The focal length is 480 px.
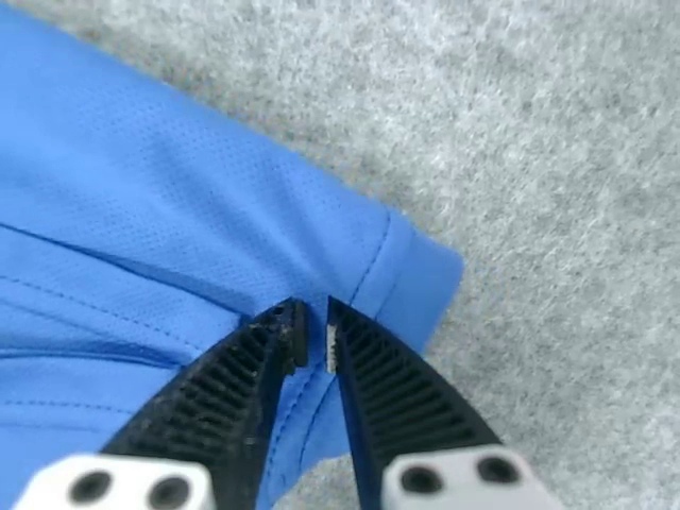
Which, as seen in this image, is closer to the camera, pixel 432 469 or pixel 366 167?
pixel 432 469

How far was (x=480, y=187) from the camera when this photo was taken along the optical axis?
0.123 m

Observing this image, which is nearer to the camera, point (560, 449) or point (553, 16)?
point (553, 16)

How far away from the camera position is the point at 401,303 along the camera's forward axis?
127mm

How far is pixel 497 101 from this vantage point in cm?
11.7

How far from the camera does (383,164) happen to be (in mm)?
119

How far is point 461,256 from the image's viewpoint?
0.127 metres

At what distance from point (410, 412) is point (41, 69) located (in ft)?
0.337

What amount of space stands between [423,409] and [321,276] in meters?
0.045

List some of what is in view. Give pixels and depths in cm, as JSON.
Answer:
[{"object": "blue shirt", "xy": [160, 211], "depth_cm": 11.4}]

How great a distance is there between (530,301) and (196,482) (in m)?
0.099

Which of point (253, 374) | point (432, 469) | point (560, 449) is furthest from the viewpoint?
point (560, 449)

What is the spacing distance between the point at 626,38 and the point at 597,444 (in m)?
0.115

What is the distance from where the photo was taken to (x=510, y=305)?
0.133 meters

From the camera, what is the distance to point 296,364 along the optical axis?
121mm

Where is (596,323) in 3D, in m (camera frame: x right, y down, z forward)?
(0.074, 0.021, 0.137)

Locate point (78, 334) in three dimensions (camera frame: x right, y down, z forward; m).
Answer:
(-0.064, 0.021, 0.122)

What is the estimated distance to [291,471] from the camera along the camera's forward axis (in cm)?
13.7
